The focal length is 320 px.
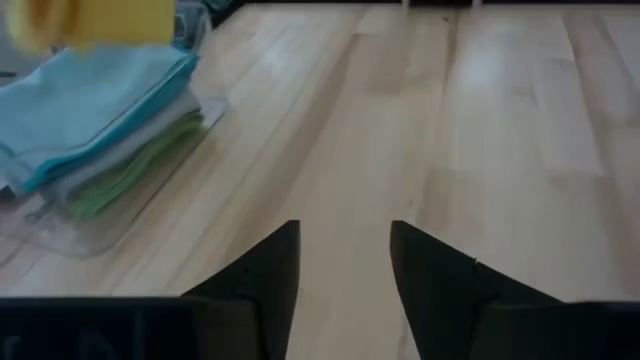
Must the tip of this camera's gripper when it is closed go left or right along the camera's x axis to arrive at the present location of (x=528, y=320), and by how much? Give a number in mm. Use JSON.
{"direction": "right", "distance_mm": 20}

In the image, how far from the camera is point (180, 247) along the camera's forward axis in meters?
0.26

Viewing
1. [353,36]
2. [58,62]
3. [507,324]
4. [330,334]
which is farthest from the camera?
[353,36]

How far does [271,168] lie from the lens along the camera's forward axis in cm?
31.3

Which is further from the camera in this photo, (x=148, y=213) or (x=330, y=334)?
(x=148, y=213)

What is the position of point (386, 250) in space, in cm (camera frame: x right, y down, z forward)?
(4.7, 4.9, 24.0)

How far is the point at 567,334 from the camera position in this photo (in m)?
0.04

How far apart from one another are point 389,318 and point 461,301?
0.16m

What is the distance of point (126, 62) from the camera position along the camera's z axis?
31.7cm

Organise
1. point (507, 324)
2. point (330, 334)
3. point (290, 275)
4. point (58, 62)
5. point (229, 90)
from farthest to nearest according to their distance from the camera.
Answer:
1. point (229, 90)
2. point (58, 62)
3. point (330, 334)
4. point (290, 275)
5. point (507, 324)

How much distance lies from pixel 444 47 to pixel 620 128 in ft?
0.72

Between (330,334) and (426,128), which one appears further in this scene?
(426,128)

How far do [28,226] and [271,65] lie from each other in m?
0.33

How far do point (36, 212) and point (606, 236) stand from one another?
1.578ft

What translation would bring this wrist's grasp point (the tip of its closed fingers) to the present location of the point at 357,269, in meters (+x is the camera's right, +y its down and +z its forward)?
(0.015, 0.042, 0.123)

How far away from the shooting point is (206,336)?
0.04 meters

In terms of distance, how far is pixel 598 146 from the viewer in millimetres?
284

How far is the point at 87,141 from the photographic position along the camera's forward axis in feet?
0.89

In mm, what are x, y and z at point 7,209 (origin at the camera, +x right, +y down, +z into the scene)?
(-310, 25, 316)

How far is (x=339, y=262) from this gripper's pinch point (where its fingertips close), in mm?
134

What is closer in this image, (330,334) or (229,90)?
(330,334)

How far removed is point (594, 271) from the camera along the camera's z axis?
0.694ft

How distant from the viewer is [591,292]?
0.20 metres

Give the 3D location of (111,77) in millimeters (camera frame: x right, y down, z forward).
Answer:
(-204, -103, 310)

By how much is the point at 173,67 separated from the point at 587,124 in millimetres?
404

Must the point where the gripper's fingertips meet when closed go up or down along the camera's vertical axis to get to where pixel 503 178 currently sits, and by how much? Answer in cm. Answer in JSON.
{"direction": "up", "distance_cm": 2.4}

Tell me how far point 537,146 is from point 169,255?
1.095 ft
